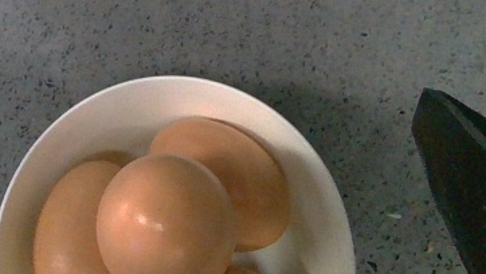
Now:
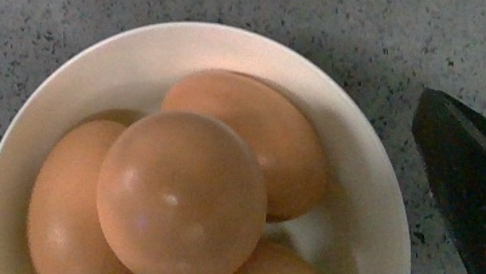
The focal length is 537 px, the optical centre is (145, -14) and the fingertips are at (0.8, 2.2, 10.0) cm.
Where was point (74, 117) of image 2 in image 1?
[74, 157]
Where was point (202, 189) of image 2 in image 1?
[183, 219]
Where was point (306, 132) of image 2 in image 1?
[273, 171]
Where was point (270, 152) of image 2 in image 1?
[241, 189]
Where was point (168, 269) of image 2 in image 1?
out of view
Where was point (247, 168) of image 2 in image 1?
[221, 202]
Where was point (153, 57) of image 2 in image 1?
[143, 105]
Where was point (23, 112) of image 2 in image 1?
[30, 153]
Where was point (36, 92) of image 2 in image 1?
[42, 136]
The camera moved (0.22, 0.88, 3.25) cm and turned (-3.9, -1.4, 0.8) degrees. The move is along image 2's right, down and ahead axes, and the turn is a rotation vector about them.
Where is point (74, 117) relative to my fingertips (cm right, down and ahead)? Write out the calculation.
Match in image 1: (74, 157)
Lens distortion: small
With the camera's turn undone = (74, 157) rotated by (3.9, 1.4, -0.8) degrees = (91, 118)
Disparity in x = 91 - 74 = 17 px
Pixels from centre = 91 - 145 = -54 px
Depth = (focal length * move right - pixels from centre * move ahead) / disparity = (537 * 0.22 - (-54) * 3.25) / 17 = (118.14 - (-175.5)) / 17 = 293.64 / 17 = 17.3 cm
Right of the camera = (x - centre x) * depth / focal length = (74 - 145) * 17.3 / 537 = -2.3 cm
Down from the camera = (y - centre y) * depth / focal length = (117 - (-14)) * 17.3 / 537 = 4.2 cm
Offset = (right, down, depth) - fingertips = (-2.3, 4.2, 17.3) - (0.8, 2.2, 10.0) = (-3.1, 2.0, 7.3) cm
Between the fingers? no
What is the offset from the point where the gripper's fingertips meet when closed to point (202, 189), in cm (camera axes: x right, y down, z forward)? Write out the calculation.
Match in image 1: (183, 219)
Lens distortion: small
With the camera's turn undone = (183, 219) rotated by (3.9, 1.4, -0.8) degrees = (198, 177)
Disparity in y = 177 - 189 = -12 px
Pixels from centre = 177 - (-14) = 191 px
Depth = (focal length * move down - pixels from centre * move ahead) / disparity = (537 * 0.88 - 191 * 3.25) / (-12) = (472.56 - 620.75) / (-12) = -148.19 / (-12) = 12.3 cm
Right of the camera = (x - centre x) * depth / focal length = (202 - 145) * 12.3 / 537 = 1.3 cm
Down from the camera = (y - centre y) * depth / focal length = (189 - (-14)) * 12.3 / 537 = 4.6 cm
Offset = (right, down, depth) - fingertips = (1.3, 4.6, 12.3) - (0.8, 2.2, 10.0) = (0.5, 2.4, 2.3) cm
Between the fingers? no
